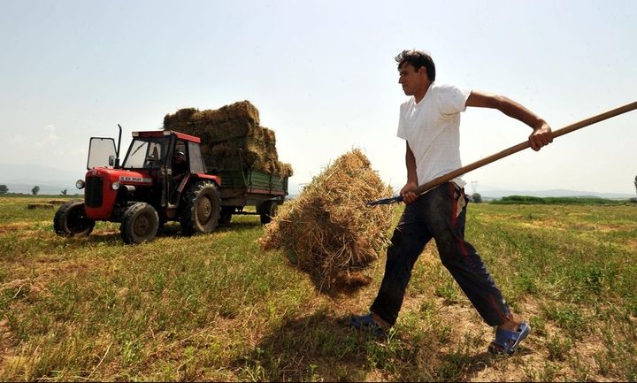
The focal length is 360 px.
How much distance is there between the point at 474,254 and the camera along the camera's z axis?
8.99ft

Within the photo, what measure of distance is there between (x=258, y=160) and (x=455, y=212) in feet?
27.4

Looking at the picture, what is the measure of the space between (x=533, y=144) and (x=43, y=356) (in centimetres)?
356

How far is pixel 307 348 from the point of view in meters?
2.65

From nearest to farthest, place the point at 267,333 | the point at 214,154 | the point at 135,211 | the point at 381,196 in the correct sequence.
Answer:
1. the point at 267,333
2. the point at 381,196
3. the point at 135,211
4. the point at 214,154

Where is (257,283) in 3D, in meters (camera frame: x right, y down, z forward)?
(-0.68, 1.01, 3.92)

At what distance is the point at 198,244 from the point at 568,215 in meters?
22.1

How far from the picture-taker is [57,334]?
2727 mm

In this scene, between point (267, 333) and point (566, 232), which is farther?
point (566, 232)

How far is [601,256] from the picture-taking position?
5652 mm

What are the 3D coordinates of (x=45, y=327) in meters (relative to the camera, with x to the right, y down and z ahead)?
(-2.22, 1.11, 2.90)

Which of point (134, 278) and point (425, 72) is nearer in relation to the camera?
point (425, 72)

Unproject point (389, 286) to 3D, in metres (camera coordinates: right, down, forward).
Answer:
(0.59, 0.79, 2.96)

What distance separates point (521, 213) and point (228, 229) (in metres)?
20.3

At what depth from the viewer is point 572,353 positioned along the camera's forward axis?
8.70 feet

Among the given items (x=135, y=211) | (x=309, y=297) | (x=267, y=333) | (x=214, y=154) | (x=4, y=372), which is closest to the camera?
(x=4, y=372)

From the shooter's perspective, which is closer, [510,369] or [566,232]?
[510,369]

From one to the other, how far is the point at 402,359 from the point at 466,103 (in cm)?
195

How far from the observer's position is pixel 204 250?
5.99 meters

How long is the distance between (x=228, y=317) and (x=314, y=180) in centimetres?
205

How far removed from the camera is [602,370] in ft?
7.74

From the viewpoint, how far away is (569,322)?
121 inches

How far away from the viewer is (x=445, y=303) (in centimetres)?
371
